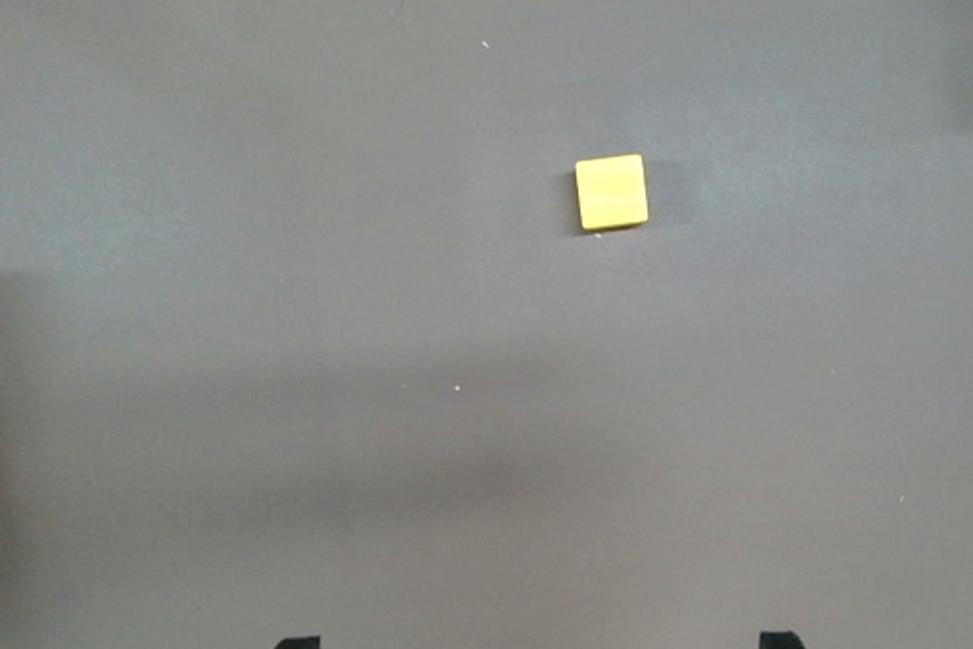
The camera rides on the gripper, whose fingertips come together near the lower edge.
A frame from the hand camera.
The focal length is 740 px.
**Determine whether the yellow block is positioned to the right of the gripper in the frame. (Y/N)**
Y

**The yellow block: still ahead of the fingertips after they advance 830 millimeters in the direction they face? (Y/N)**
N

